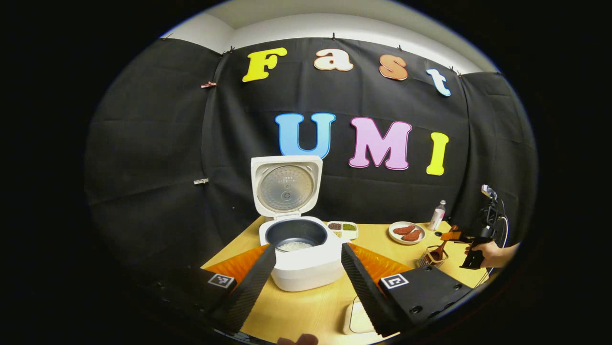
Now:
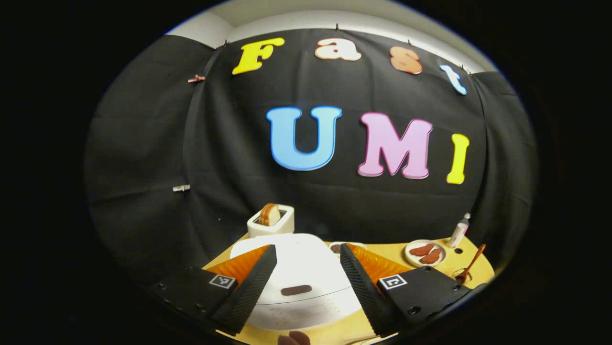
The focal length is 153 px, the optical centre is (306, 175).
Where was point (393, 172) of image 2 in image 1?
[377, 164]
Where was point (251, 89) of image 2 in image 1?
[260, 96]
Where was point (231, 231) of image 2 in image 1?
[243, 218]
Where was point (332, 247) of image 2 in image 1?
[328, 226]
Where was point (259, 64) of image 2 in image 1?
[266, 73]
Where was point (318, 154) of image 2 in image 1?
[317, 151]
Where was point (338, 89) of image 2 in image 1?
[333, 98]
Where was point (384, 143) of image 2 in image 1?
[369, 141]
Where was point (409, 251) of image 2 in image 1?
[392, 230]
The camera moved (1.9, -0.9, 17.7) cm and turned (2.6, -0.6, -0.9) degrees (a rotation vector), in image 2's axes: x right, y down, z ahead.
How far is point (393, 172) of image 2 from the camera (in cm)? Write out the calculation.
Same point in image 1: (377, 164)
Lens distortion: too large to triangulate
Estimated depth ≈ 58.1 cm
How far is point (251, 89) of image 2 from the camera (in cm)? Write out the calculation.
Same point in image 1: (260, 96)
Lens distortion: too large to triangulate
Estimated depth ≈ 63.0 cm
